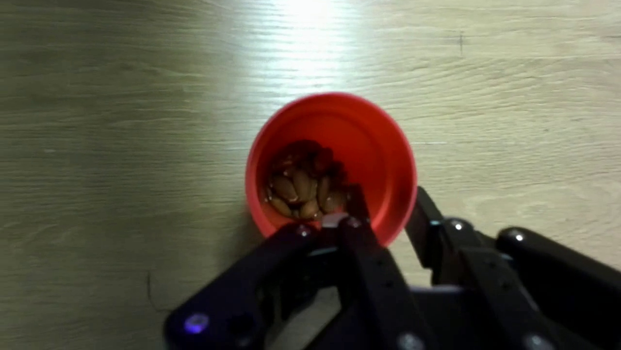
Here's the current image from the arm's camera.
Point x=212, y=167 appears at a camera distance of ten inches.
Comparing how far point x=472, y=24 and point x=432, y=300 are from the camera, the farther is point x=472, y=24.
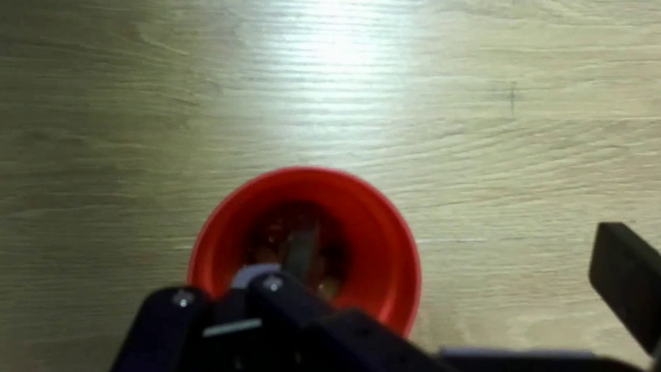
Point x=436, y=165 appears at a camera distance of eleven inches.
